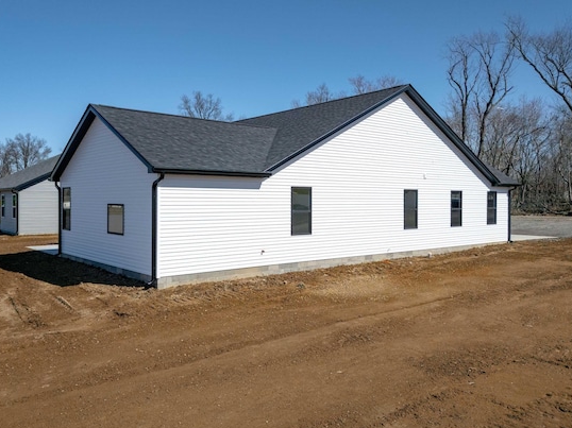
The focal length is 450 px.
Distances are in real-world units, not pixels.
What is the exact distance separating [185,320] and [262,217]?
4.89m

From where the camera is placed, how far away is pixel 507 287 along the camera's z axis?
11.5 m

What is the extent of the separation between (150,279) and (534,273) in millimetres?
10928

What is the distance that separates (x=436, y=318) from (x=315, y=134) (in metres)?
7.43

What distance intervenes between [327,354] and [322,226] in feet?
25.6

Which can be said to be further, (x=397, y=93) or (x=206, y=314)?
(x=397, y=93)

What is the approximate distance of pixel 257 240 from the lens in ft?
41.2

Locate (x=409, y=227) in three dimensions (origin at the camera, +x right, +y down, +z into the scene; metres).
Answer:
(4.55, 0.50, 16.73)

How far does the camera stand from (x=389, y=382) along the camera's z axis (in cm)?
544

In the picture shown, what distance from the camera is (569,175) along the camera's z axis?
46.6m

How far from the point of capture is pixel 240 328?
7750mm

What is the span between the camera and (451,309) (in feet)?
30.3

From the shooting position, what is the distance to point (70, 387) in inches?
206

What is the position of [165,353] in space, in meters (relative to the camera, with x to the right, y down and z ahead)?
(-1.74, 2.00, 6.47)

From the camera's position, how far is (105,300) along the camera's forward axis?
9810mm

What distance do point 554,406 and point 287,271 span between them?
8806mm

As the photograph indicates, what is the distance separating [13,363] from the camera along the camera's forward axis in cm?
601

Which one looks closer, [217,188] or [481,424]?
[481,424]

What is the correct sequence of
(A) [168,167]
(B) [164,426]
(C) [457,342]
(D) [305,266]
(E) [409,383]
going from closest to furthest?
1. (B) [164,426]
2. (E) [409,383]
3. (C) [457,342]
4. (A) [168,167]
5. (D) [305,266]

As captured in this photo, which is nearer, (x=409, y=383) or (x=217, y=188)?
(x=409, y=383)

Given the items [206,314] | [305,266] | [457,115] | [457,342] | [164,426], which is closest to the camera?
[164,426]

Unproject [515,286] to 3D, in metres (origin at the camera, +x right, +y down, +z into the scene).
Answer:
(5.81, 1.83, 11.65)

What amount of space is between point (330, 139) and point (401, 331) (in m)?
7.86
